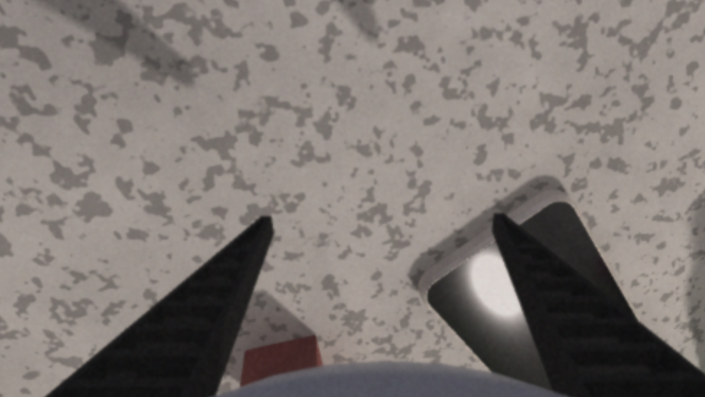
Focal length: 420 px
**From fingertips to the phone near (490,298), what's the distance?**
9.0 cm.

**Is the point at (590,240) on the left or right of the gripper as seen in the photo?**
Going by the photo, right.

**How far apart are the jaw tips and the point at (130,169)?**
Close to 8.9 cm.

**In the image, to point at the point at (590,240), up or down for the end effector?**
The answer is down.

